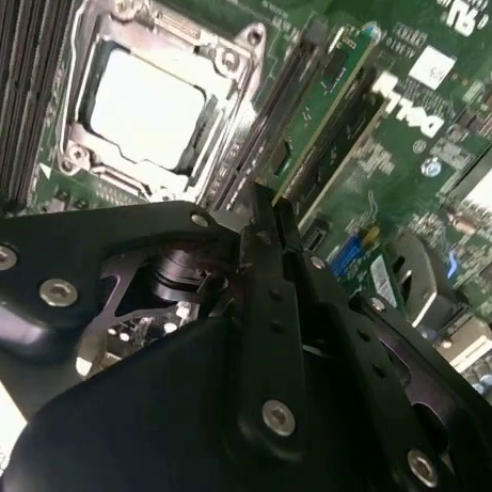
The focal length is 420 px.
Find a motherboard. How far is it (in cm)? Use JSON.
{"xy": [405, 108], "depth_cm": 17.3}
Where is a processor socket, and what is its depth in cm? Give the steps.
Pixel: (161, 85)
Edges: (127, 190), (177, 13)
Size in the image = sqrt((177 - 127)^2 + (190 - 13)^2) = 184 px
Actual size ≈ 8.3 cm
Distance = focal length * actual size / size in the image = 420 * 8.3 / 184 = 18.9 cm
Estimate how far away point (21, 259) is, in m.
0.076
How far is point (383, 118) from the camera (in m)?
0.177
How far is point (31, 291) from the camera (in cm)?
7.0
